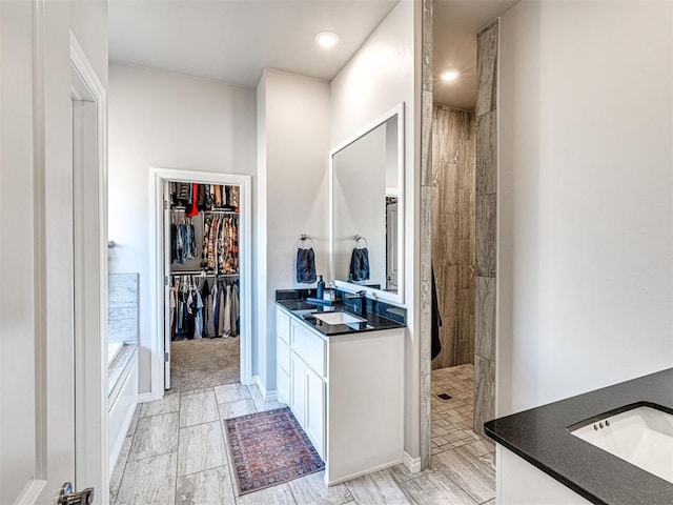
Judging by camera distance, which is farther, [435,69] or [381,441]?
[435,69]

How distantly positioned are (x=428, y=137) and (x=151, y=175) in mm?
2360

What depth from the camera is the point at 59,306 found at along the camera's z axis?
694mm

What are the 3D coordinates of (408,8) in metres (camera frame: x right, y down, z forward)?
(0.43, -1.46, 2.10)

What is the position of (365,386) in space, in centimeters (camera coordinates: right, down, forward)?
(17, 79, 207)

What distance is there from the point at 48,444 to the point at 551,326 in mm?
2181

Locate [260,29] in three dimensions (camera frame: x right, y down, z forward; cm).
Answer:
(-54, -159, 249)

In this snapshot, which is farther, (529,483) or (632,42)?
(632,42)

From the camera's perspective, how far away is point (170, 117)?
3.13 meters

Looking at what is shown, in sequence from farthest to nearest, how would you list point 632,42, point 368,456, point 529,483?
point 368,456, point 632,42, point 529,483

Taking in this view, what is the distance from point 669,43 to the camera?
1445 millimetres

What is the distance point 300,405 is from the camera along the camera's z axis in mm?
2463

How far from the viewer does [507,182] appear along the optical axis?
224 cm

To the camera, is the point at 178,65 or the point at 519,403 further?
the point at 178,65

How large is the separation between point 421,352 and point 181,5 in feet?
8.72

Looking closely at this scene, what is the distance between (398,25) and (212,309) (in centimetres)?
422

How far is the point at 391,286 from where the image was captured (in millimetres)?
2334

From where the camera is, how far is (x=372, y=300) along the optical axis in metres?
2.55

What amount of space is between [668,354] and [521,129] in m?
1.37

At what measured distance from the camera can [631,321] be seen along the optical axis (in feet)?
5.18

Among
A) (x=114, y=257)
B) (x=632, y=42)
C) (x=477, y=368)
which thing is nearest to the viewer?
(x=632, y=42)

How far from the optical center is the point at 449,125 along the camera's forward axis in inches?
144

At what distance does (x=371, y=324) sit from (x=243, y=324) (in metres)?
1.65
